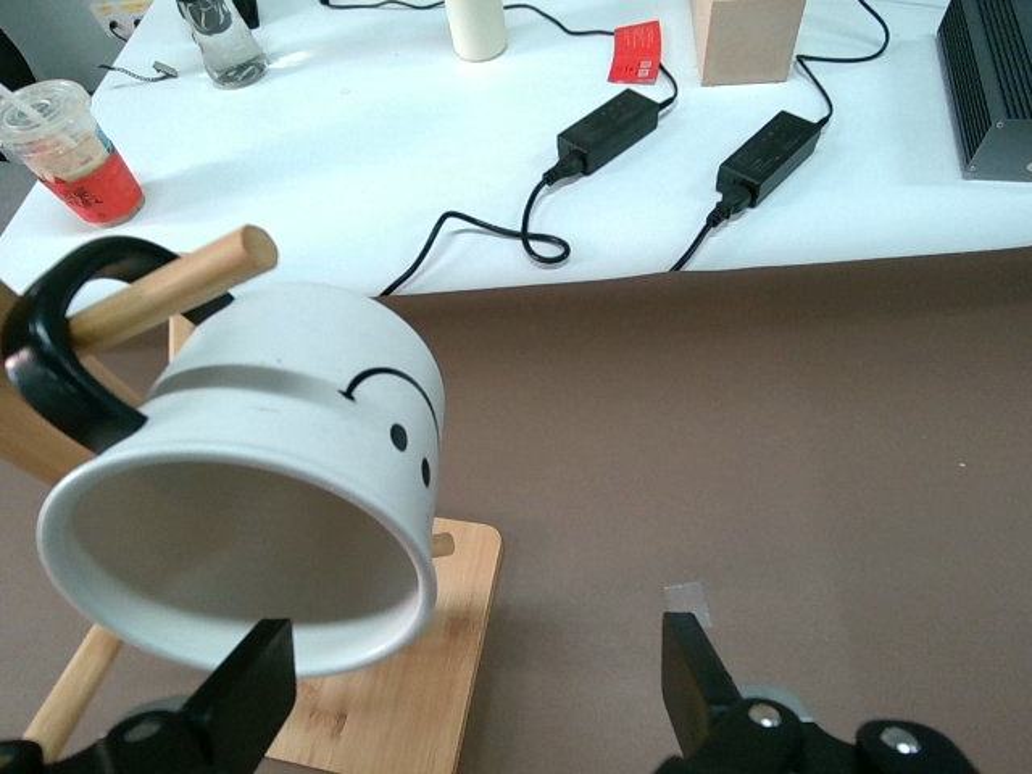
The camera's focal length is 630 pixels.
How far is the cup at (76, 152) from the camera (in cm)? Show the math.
True span ≈ 7.5 cm
Edges: (36, 175), (105, 136)
Span in the image = √((105 − 36)² + (175 − 136)²) = 79 px
Distance = focal length × true span / span in the image = 630 × 7.5 / 79 = 59.8 cm
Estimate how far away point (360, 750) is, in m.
0.36
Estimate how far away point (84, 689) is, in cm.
17.3
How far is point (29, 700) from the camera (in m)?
0.40
